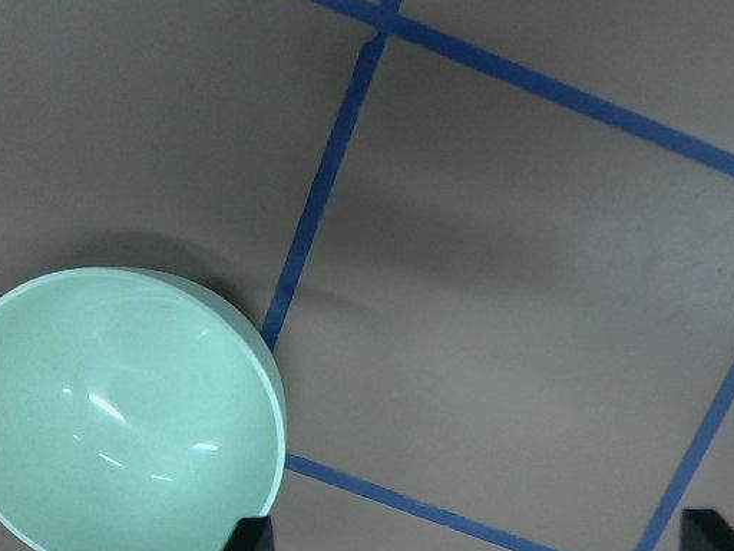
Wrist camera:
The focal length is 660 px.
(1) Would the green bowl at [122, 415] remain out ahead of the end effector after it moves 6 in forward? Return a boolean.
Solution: True
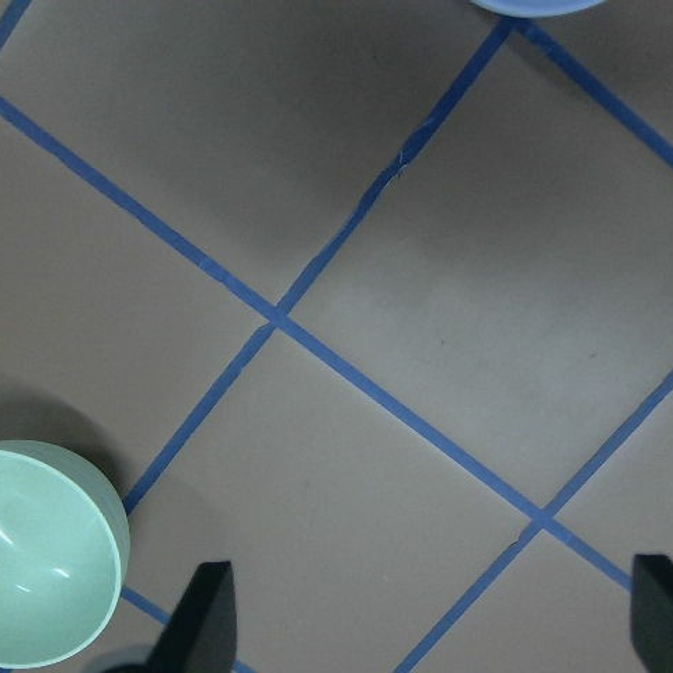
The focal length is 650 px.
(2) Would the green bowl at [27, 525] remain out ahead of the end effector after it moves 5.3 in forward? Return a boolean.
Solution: True
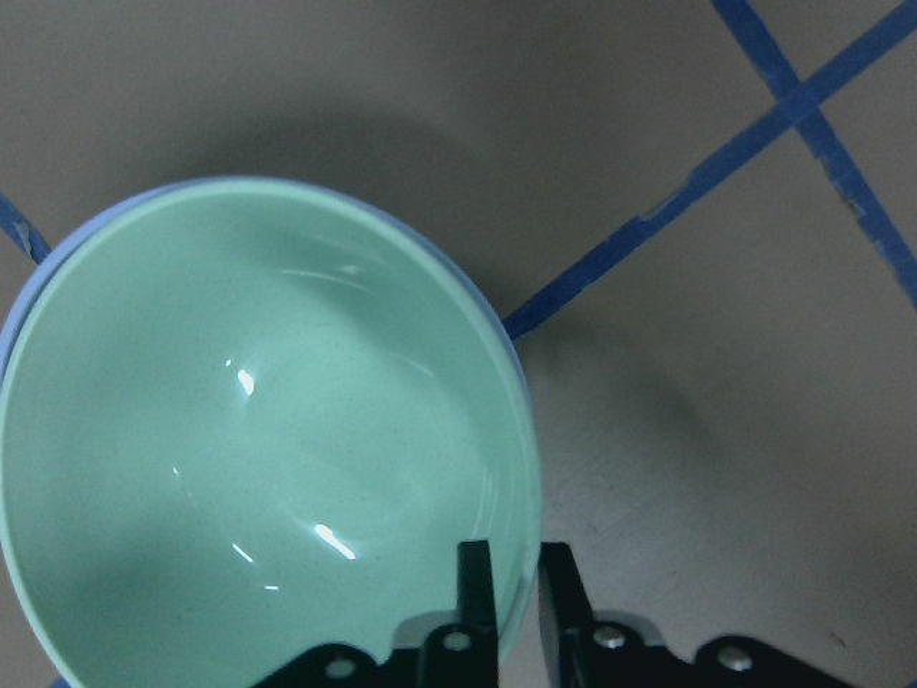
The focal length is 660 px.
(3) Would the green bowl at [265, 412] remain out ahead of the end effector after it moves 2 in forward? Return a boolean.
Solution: True
